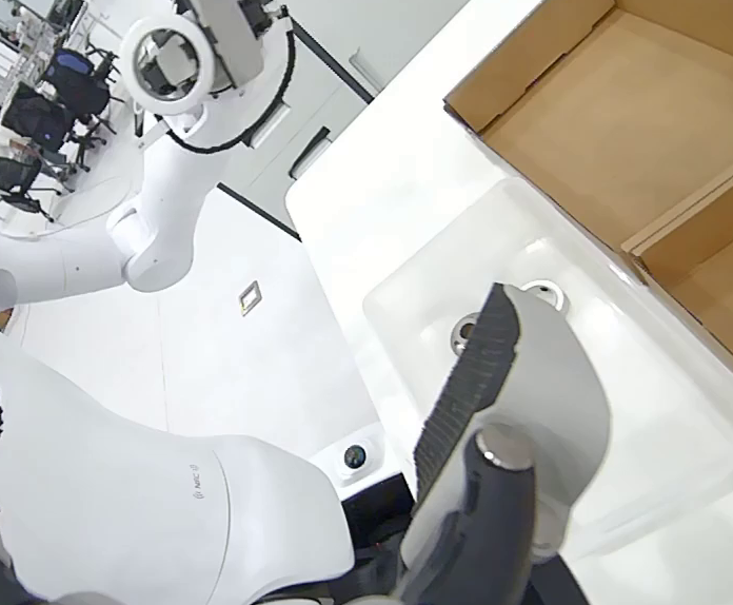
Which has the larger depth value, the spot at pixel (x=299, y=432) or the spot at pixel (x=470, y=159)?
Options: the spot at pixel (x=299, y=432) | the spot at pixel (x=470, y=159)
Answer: the spot at pixel (x=299, y=432)
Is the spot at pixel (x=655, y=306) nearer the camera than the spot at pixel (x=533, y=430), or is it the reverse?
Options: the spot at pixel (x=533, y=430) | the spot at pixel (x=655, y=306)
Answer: the spot at pixel (x=533, y=430)
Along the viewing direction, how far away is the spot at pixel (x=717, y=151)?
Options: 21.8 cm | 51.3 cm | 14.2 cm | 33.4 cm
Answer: 51.3 cm
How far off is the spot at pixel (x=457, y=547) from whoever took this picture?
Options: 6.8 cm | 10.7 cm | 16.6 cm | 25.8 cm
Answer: 6.8 cm
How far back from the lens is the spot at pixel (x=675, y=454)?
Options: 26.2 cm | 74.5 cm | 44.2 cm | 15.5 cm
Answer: 44.2 cm
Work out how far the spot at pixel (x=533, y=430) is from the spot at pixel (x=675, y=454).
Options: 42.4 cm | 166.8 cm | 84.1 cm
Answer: 42.4 cm
